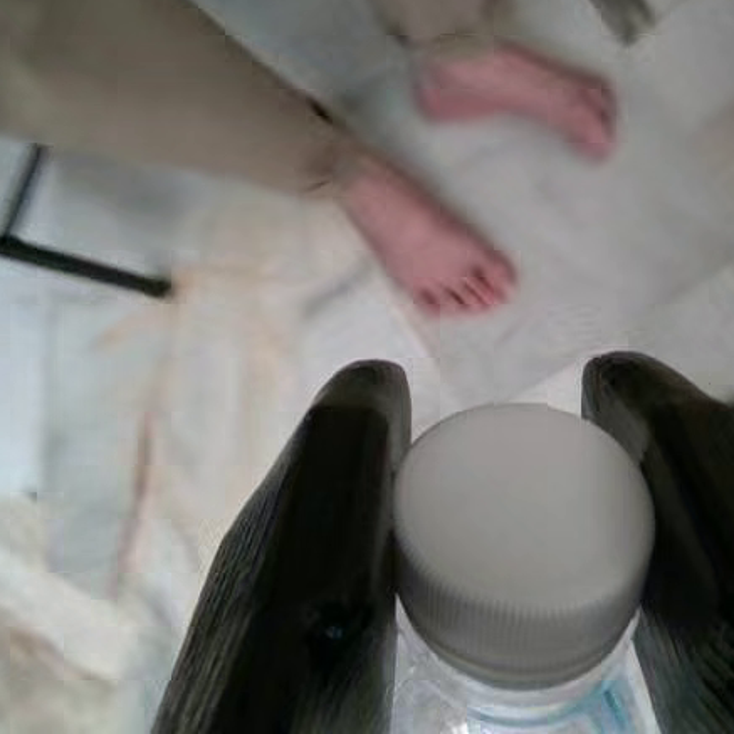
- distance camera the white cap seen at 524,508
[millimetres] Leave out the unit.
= 71
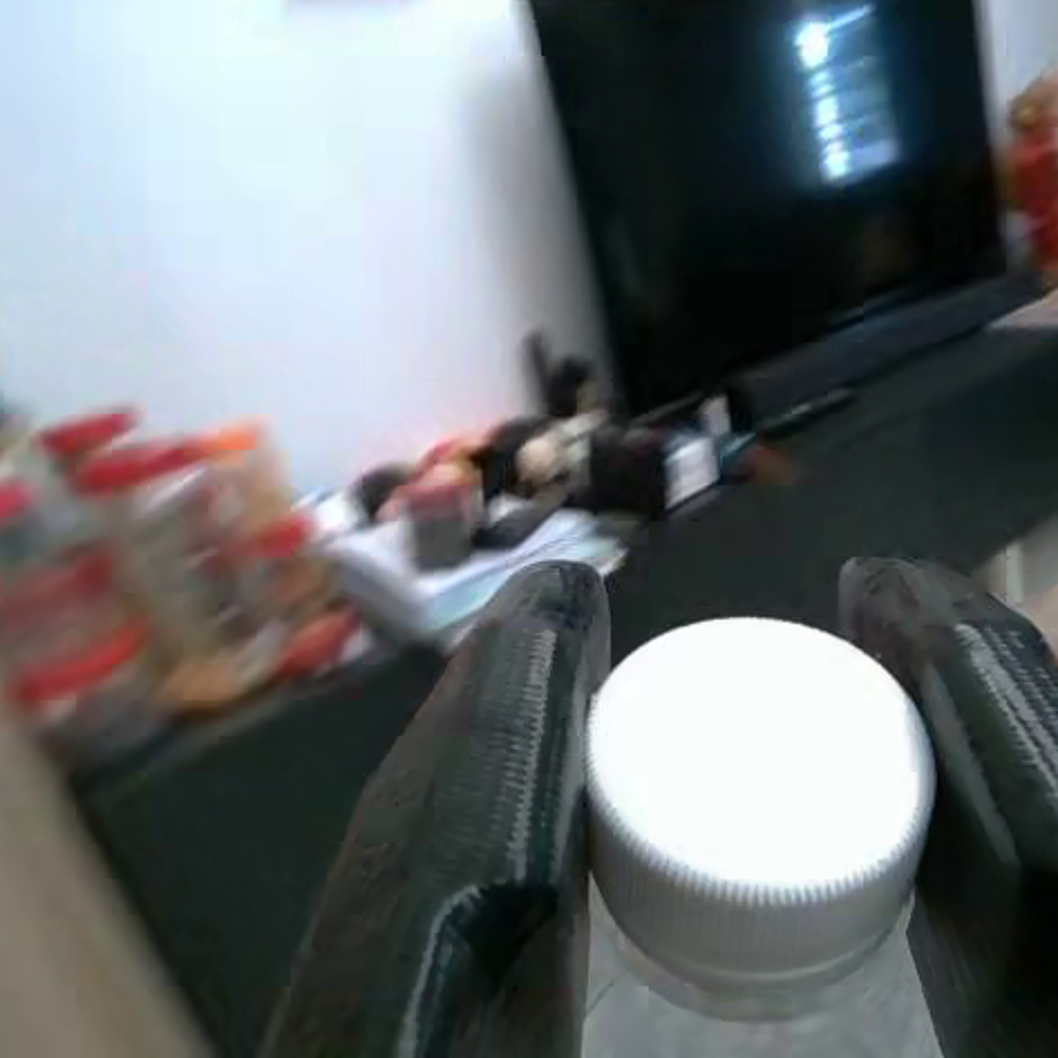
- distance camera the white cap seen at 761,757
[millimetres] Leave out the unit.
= 71
